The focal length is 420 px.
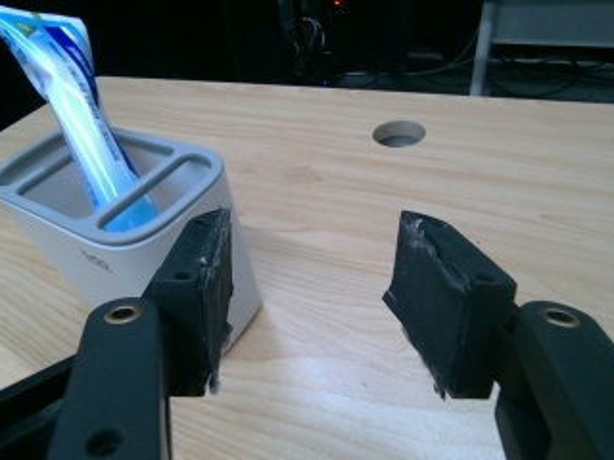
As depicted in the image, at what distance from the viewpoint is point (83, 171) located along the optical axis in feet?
0.700

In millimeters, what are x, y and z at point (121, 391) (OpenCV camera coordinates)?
(-24, 21, 52)

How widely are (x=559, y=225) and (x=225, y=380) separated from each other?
0.810 ft

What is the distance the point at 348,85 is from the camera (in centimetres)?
190.4

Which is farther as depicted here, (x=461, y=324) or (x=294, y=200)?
(x=294, y=200)

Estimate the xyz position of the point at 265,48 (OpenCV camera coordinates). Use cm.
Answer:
(-15.5, -67.4, 153.9)

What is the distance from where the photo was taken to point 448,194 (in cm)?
33.8

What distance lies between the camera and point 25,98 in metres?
0.884

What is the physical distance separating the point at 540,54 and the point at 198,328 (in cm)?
210.4

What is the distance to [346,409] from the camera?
22.5 cm

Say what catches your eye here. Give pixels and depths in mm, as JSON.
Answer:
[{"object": "holder", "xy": [125, 252], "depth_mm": 176}]

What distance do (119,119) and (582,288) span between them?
0.527 metres

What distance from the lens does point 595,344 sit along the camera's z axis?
6.4cm

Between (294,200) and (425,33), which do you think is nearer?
(294,200)

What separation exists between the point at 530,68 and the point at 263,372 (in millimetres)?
1998

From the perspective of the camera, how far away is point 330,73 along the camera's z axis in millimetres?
1880

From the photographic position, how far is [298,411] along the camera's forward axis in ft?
0.746

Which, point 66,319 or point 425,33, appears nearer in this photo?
point 66,319
